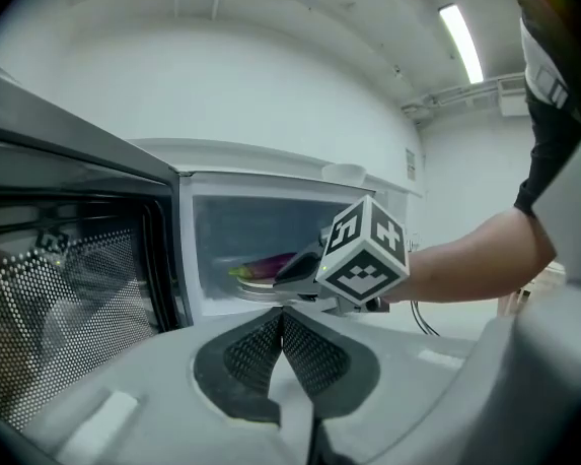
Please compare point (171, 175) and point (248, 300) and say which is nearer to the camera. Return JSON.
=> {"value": "point (171, 175)"}
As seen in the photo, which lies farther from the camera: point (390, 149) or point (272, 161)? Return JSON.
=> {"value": "point (390, 149)"}
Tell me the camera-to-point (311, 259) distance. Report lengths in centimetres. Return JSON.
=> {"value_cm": 24.4}
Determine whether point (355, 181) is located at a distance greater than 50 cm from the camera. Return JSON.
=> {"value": false}
